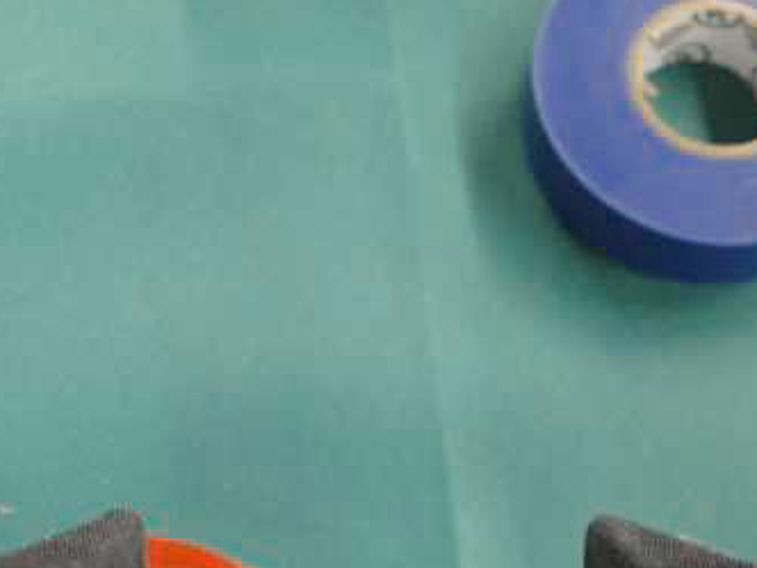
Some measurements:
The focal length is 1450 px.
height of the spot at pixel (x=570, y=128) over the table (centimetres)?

1.7

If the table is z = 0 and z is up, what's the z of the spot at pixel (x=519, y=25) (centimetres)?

0.0

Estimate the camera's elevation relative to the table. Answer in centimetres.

27.0

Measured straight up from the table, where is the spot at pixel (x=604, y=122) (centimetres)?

1.7

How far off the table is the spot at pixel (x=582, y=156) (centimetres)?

1.7

